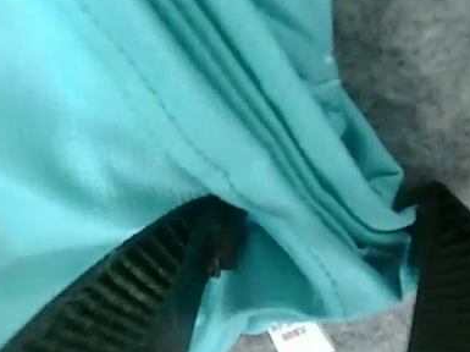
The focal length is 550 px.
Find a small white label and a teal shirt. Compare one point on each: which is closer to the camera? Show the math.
Small white label: pixel (296, 342), depth: about 14.2 cm
Teal shirt: pixel (33, 75), depth: about 10.7 cm
Compare the depths: 10.7 < 14.2
Answer: teal shirt
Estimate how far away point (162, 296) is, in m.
0.097
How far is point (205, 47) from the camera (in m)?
0.097
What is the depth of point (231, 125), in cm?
10.1
